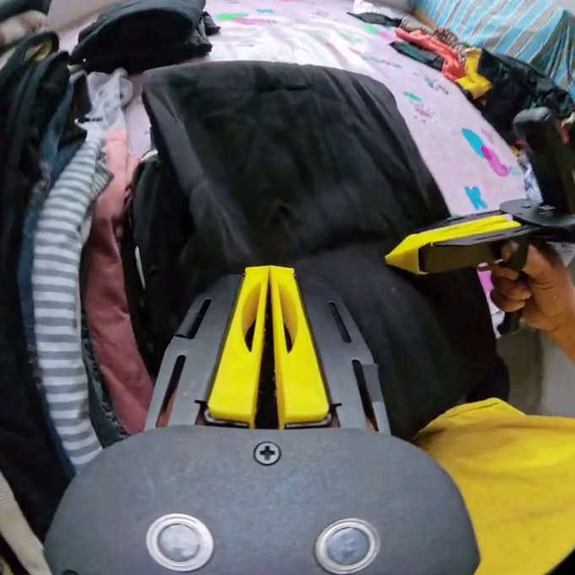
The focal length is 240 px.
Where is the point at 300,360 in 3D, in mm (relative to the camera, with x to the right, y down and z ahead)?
(5, 25, 78)

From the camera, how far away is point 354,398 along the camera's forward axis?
6.8 cm

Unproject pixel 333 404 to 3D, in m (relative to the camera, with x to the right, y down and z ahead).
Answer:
(0.015, 0.036, 0.067)

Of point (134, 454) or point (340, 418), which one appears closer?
point (134, 454)

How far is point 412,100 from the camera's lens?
0.604m

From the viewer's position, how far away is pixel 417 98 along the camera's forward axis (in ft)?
2.035

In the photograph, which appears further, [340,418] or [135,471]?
[340,418]

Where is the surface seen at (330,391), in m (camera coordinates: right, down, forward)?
(0.014, 0.032, 0.070)

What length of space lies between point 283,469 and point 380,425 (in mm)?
33

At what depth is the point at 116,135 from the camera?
0.241 metres

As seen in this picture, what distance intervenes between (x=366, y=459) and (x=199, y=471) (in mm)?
40

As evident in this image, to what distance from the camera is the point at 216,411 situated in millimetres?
61

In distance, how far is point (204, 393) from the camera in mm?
64

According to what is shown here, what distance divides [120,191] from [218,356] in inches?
10.39

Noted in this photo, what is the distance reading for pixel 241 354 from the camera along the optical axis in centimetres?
7.8

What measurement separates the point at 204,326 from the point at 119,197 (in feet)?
0.794

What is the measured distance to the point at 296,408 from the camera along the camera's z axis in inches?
2.55

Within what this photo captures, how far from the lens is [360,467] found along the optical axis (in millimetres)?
47
